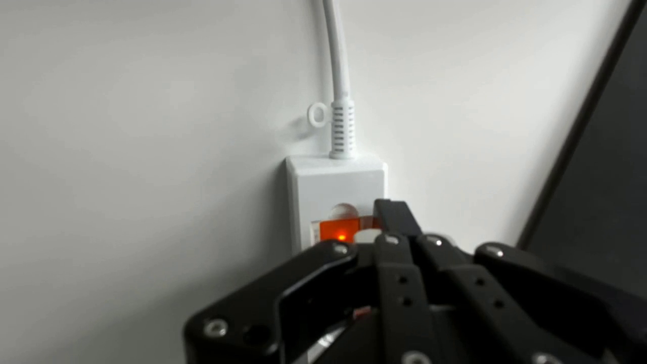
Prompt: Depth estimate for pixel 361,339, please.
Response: Around 8.5cm.

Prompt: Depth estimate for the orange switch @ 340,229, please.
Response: Around 18.3cm.

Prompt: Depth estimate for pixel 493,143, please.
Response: Around 23.5cm.

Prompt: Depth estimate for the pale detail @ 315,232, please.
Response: Around 18.1cm.

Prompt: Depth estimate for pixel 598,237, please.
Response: Around 27.0cm.

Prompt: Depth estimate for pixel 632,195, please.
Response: Around 26.4cm.

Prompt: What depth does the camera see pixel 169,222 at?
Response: It's roughly 21.1cm from the lens.

